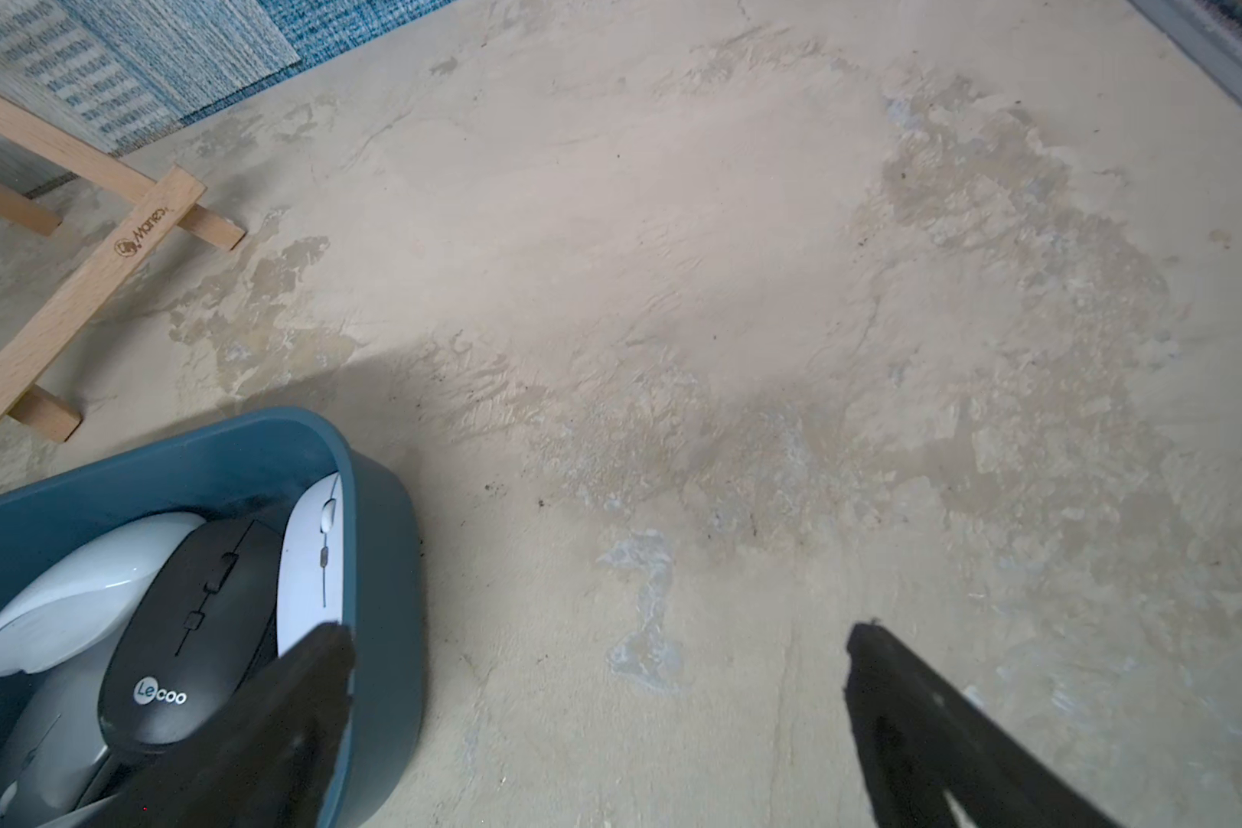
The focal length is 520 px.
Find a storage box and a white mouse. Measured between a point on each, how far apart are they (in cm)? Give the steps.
Storage box: at (242, 466), depth ≈ 25.2 cm
White mouse: at (79, 600), depth ≈ 23.5 cm
Offset in the image plane ≈ 8.3 cm
Depth offset = 25.2 - 23.5 = 1.7 cm
Straight-line distance = sqrt(offset in the image plane^2 + depth offset^2) = sqrt(8.3^2 + 1.7^2) = 8.5 cm
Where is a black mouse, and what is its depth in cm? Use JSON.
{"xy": [197, 641], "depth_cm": 22.6}
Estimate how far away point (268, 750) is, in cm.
7.3
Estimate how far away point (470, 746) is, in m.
0.215
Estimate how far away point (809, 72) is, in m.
0.300
